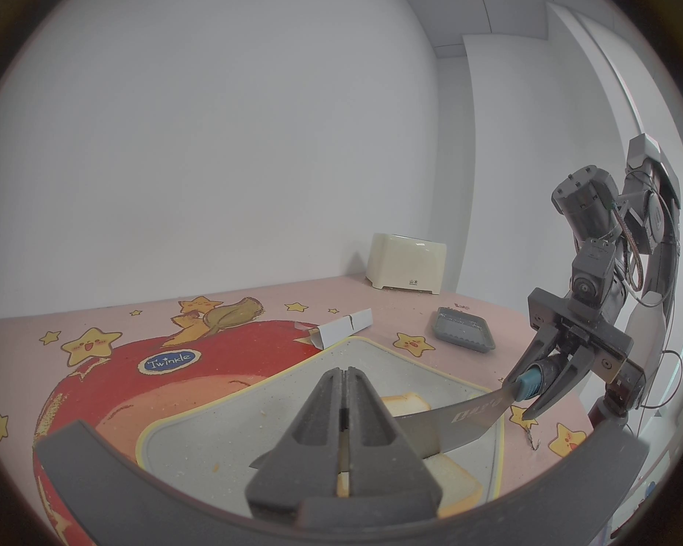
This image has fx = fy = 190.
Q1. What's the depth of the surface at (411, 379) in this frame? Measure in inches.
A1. 7.2 inches

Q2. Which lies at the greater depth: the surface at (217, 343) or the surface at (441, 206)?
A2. the surface at (441, 206)

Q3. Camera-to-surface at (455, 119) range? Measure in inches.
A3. 35.2 inches

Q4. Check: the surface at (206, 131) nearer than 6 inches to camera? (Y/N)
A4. N

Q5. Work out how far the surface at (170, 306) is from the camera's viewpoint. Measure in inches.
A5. 9.3 inches

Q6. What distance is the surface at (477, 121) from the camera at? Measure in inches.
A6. 31.3 inches

